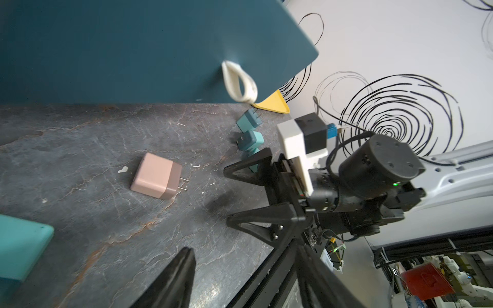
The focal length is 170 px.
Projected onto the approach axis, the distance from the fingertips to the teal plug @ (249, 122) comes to 13 inches.
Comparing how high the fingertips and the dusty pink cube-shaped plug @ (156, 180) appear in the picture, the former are lower.
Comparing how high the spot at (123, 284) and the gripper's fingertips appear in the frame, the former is lower.
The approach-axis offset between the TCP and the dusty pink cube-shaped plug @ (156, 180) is 4 inches.
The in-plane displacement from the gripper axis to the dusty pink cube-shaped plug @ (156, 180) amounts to 4 inches left and 1 inch down.
